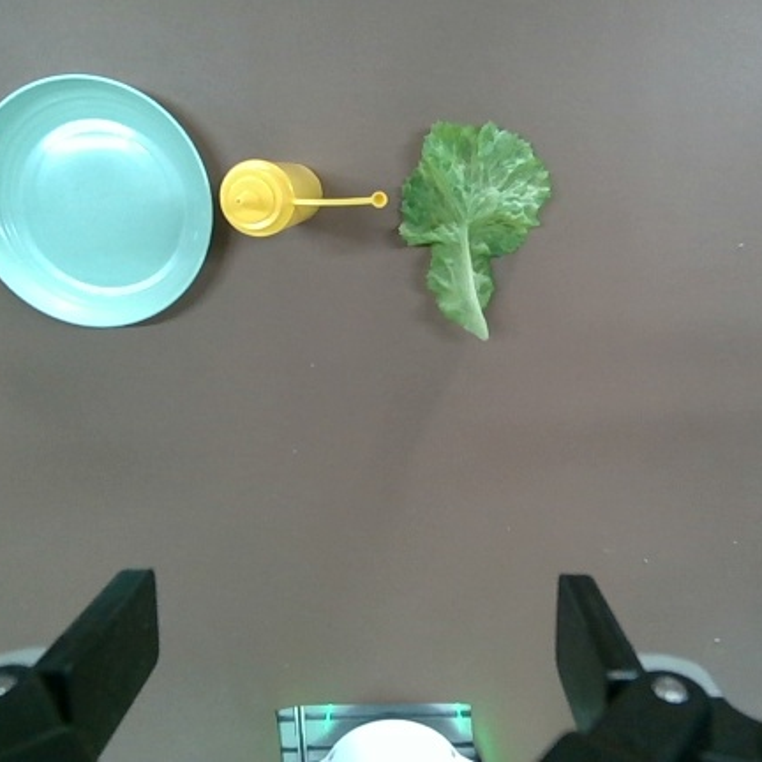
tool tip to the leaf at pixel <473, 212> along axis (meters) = 0.398
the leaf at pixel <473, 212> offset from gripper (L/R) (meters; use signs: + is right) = +0.067
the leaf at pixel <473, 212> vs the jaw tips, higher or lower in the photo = higher
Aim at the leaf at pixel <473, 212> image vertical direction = up
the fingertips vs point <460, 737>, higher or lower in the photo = higher
